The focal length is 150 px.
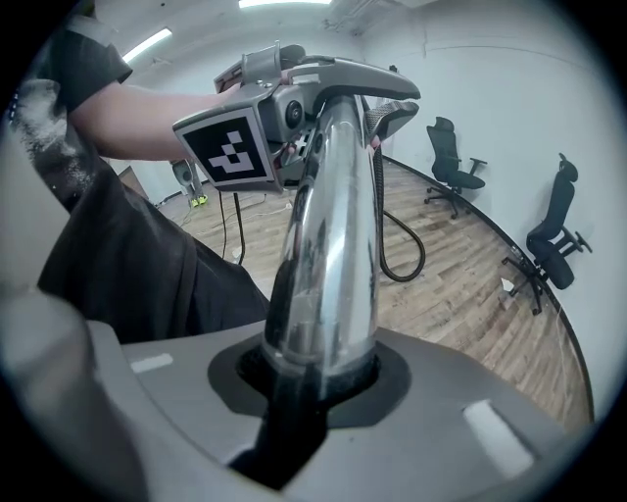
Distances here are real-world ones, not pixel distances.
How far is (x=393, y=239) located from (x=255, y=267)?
1.169 metres

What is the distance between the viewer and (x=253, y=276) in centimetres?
107.3

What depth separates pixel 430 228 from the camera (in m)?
1.206

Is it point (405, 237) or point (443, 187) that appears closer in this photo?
point (405, 237)

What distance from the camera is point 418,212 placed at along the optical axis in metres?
1.391

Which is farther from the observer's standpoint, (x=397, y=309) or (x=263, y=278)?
(x=263, y=278)

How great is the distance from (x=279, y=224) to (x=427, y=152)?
2.419 meters

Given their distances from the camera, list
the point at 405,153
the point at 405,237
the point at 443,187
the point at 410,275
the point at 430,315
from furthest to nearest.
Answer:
the point at 405,153
the point at 443,187
the point at 405,237
the point at 410,275
the point at 430,315

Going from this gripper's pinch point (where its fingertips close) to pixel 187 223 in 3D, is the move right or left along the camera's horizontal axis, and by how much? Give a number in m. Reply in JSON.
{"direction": "left", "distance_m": 1.791}

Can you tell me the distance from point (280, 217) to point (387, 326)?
1.379 metres

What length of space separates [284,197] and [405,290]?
1690mm

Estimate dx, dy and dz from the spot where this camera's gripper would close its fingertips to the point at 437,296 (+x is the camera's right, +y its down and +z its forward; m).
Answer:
(0.843, 0.287, 0.673)

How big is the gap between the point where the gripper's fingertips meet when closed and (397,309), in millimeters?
919

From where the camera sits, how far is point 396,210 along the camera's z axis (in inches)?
57.10

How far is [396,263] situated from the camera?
101.0 cm

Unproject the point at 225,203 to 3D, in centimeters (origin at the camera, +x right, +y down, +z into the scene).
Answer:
(-130.5, -64.0, 203.9)

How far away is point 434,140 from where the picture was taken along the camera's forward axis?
1.190 meters

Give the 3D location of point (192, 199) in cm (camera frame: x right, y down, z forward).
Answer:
(-207.0, -79.9, 211.8)

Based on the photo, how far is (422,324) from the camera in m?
0.690

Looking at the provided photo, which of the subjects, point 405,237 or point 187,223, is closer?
point 405,237

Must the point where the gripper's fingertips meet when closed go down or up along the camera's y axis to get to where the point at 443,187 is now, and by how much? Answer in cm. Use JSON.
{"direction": "up", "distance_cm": 88.0}

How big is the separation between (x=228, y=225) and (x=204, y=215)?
0.660 meters

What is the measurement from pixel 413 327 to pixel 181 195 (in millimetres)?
4469

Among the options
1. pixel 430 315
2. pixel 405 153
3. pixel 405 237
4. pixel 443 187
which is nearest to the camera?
pixel 430 315

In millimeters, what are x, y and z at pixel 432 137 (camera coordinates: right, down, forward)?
(1397, -1241, 1192)

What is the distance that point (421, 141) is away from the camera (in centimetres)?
170.5

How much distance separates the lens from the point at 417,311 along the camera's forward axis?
2.454ft
